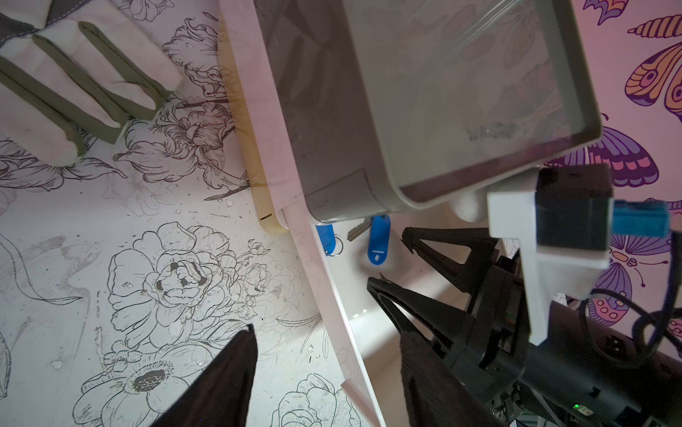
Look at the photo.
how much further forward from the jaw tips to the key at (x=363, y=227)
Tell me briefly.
7.6 in more.
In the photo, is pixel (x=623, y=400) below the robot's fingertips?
Yes.
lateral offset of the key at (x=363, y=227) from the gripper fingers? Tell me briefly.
1.6 in to the right, roughly.
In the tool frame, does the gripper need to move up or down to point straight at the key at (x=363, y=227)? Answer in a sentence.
You'd move down.
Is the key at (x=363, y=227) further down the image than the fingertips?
No.
